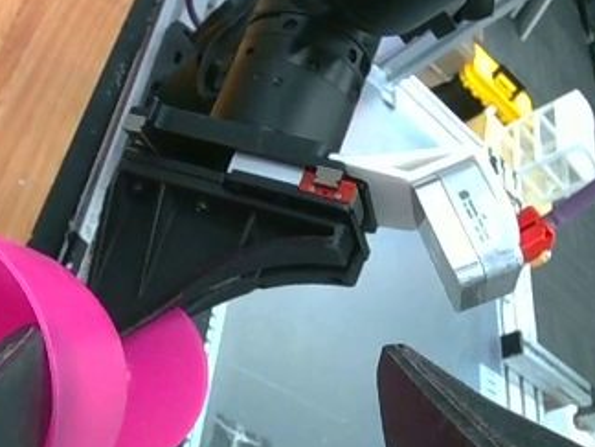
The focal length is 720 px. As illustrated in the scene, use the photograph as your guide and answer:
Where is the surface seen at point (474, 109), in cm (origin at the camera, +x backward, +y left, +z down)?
(-256.3, -60.2, -39.0)

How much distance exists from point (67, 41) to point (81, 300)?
41.9cm

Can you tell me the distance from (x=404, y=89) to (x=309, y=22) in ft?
2.174

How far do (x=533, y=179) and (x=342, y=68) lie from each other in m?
2.127

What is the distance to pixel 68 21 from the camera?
0.548 meters

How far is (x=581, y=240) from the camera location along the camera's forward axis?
12.603 ft

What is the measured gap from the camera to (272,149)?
266 mm

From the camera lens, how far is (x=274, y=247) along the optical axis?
0.868 ft

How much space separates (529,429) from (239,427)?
1.406 ft

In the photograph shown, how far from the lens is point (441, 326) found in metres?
0.757

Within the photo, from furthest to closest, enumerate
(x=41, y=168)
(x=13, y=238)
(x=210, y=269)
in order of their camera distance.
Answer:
(x=41, y=168) → (x=13, y=238) → (x=210, y=269)

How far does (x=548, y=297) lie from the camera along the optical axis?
10.644ft

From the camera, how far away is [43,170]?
47.3 cm

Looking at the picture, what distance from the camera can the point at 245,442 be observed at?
501mm

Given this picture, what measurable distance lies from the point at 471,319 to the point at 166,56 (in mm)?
438

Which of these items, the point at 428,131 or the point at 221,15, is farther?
the point at 428,131

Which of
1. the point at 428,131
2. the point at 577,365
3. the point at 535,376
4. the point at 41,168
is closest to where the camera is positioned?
the point at 41,168

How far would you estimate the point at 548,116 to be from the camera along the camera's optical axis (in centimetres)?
235.4

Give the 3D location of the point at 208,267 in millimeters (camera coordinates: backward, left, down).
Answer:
(-276, 35, 17)

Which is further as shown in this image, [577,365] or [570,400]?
[577,365]

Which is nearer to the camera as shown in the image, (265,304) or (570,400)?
(265,304)

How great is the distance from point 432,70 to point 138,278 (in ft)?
7.747

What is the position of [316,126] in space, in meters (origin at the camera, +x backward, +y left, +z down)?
(-0.288, -0.007, -0.038)
